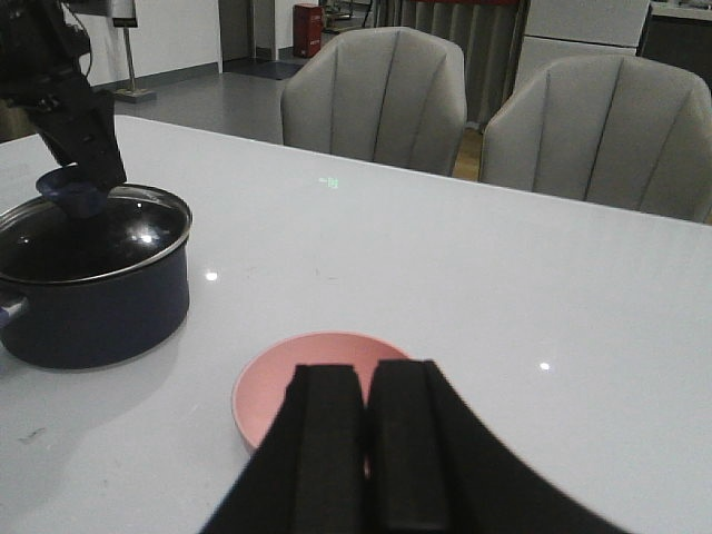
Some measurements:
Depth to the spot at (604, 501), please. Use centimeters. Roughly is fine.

About 38 cm

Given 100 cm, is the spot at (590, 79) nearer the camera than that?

Nope

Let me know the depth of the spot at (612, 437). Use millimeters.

About 427 mm

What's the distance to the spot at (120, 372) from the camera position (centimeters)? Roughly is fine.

About 46 cm

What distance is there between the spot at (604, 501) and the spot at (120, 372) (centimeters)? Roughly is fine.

About 38 cm

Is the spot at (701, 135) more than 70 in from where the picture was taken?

Nope

